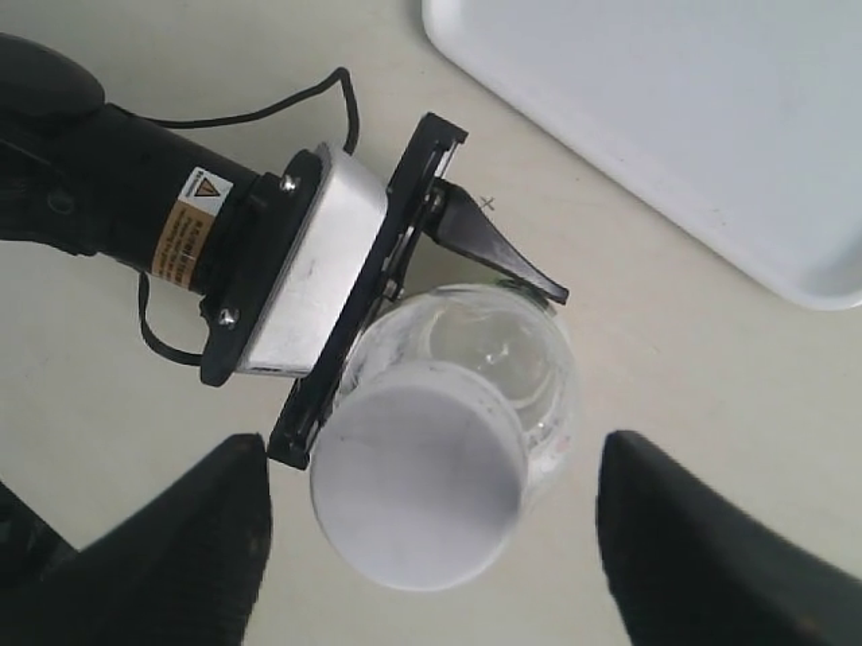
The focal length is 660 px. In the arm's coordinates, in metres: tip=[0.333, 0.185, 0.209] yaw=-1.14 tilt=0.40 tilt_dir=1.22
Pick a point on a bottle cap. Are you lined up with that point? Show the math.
Bottle cap: pixel (416, 491)
Going straight down, the gripper lands at: (438, 484)
Gap right in the image ≈ -0.004 m
Gap up in the image ≈ -0.001 m
Image right, in the arm's axes = (cos(yaw), sin(yaw)) = (cos(-1.14), sin(-1.14)) = (0.418, -0.909)
Image up, in the arm's axes = (-sin(yaw), cos(yaw)) = (0.909, 0.418)
Move = gap right * image right + gap up * image up = -0.004 * (0.418, -0.909) + (-0.001) * (0.909, 0.418) = (-0.003, 0.003) m
Goal = tip + move = (0.333, 0.185) + (-0.003, 0.003) = (0.330, 0.188) m
Distance to move = sqrt((-0.003)^2 + 0.003^2) = 0.004 m
Lined up (within 0.02 m)? 0.004 < 0.02, so yes
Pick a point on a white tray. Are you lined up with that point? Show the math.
White tray: pixel (702, 135)
Going straight down, the gripper lands at: (438, 484)
Gap right in the image ≈ 0.067 m
Gap up in the image ≈ 0.099 m
Image right, in the arm's axes = (cos(yaw), sin(yaw)) = (cos(-1.14), sin(-1.14)) = (0.418, -0.909)
Image up, in the arm's axes = (-sin(yaw), cos(yaw)) = (0.909, 0.418)
Move = gap right * image right + gap up * image up = 0.067 * (0.418, -0.909) + 0.099 * (0.909, 0.418) = (0.118, -0.020) m
Goal = tip + move = (0.333, 0.185) + (0.118, -0.020) = (0.451, 0.165) m
Distance to move = sqrt(0.118^2 + (-0.020)^2) = 0.120 m
Lined up (within 0.02 m)? 0.120 >= 0.02, so no
